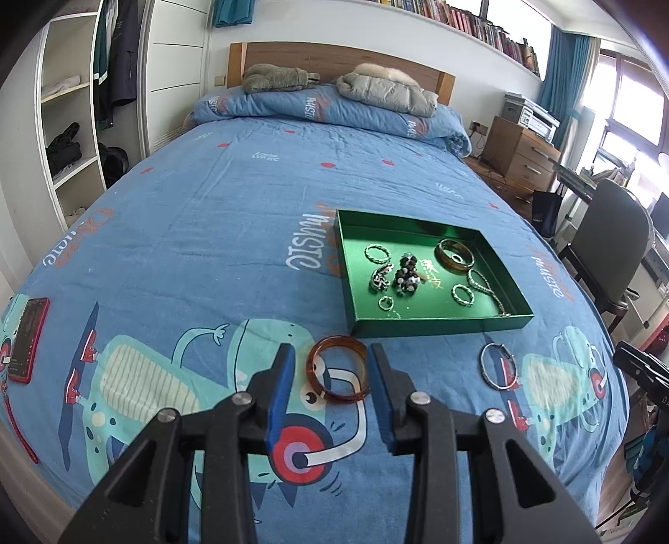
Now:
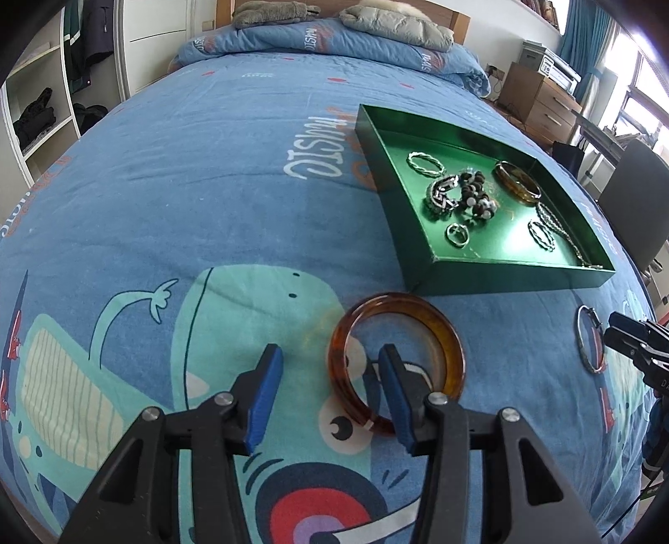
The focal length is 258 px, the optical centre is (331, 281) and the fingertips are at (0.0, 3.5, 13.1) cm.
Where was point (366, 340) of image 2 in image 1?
[325, 358]
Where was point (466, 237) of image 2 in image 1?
[391, 304]
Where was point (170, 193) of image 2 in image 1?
[217, 271]
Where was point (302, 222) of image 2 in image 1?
[296, 297]
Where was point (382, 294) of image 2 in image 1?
[334, 336]
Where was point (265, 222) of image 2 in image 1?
[276, 296]
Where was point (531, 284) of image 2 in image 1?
[440, 331]
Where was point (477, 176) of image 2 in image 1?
[411, 260]
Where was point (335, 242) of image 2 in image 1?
[313, 309]
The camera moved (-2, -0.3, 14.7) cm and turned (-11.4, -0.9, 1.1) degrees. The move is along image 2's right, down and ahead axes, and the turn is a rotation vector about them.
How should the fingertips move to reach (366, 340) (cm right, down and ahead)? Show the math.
In image 1: (325, 358)
Lens distortion: small
With the camera's turn undone = (325, 358) rotated by (11.4, 0.9, -1.1) degrees = (330, 305)
Parallax in x = 330 - 366 = -36 px
Pixels from centre = 330 - 331 = -1 px
Depth = (focal length · move right - pixels from centre · move ahead) / parallax = (258 · (-2) - (-1) · 14.7) / (-36) = (-516 - (-14.7)) / (-36) = -501.3 / (-36) = 13.9 cm
Right of the camera = (x - centre x) · depth / focal length = (366 - 331) · 13.9 / 258 = 1.9 cm
Down from the camera = (y - centre y) · depth / focal length = (340 - 281) · 13.9 / 258 = 3.2 cm
From the fingertips = (right, down, depth) - fingertips = (1.9, 3.2, 13.9) - (0.0, 3.5, 13.1) = (1.9, -0.3, 0.8) cm
Is that point where the fingertips would close? maybe
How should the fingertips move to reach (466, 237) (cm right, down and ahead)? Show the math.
In image 1: (391, 304)
Lens distortion: too large to triangulate
Depth ≈ 17.3 cm
Right of the camera ≈ 10.2 cm
Down from the camera ≈ -3.3 cm
From the fingertips = (right, down, depth) - fingertips = (10.2, -3.3, 17.3) - (0.0, 3.5, 13.1) = (10.2, -6.8, 4.2) cm
Is that point where the fingertips would close? no
